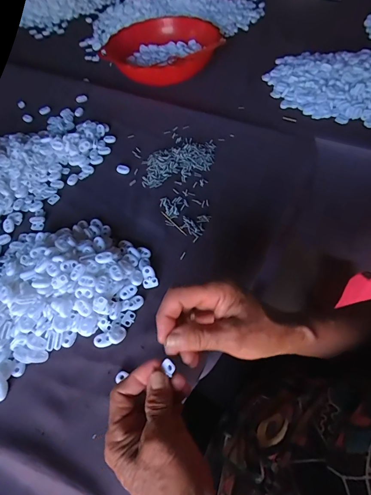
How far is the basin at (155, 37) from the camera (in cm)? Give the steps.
Edge pixels: (101, 57), (223, 39)
True size: about 27.0 cm
Apparent size = sqrt((223 - 101)^2 + (57 - 39)^2) = 123 px
Focal length: about 340 px
Depth = focal length * true size / apparent size = 340 * 27.0 / 123 = 74.6 cm
